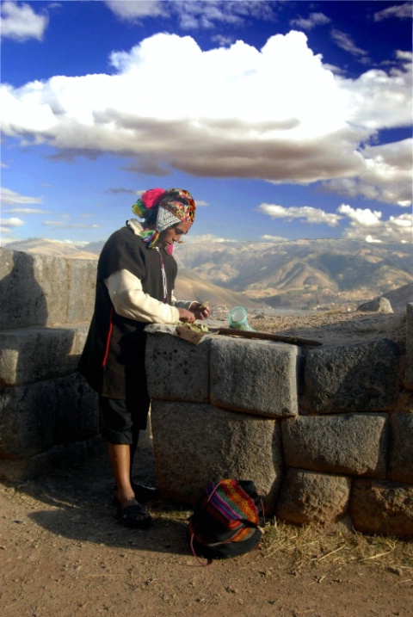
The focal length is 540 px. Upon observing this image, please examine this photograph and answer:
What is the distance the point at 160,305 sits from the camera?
3729 millimetres

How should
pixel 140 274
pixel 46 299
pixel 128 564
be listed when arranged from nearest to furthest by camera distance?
pixel 128 564, pixel 140 274, pixel 46 299

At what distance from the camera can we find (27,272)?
15.4 feet

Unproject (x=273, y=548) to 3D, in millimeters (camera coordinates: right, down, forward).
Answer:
(403, 1450, 3281)

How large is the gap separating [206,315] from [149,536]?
165 centimetres

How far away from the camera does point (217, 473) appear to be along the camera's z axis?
3.64m

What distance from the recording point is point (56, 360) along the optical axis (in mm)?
4578

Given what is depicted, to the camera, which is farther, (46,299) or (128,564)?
(46,299)

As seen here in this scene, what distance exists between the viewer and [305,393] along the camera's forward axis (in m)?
3.43

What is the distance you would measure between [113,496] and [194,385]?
1245mm

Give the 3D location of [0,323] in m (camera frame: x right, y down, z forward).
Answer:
(-1.69, 0.13, 4.46)

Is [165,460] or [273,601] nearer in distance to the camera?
[273,601]

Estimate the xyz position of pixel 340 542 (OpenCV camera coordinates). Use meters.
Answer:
(0.82, 1.44, 3.35)

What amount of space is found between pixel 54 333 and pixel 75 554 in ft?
6.17

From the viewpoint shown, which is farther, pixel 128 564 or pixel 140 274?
pixel 140 274

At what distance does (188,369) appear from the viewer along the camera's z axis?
3633 mm

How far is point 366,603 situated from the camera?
109 inches

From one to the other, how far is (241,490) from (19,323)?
2445 mm

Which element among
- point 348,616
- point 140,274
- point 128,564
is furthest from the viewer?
point 140,274

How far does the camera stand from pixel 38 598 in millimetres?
2805

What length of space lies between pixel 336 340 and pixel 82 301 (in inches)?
108

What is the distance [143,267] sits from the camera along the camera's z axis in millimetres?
3773

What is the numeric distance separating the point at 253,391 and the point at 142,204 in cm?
161
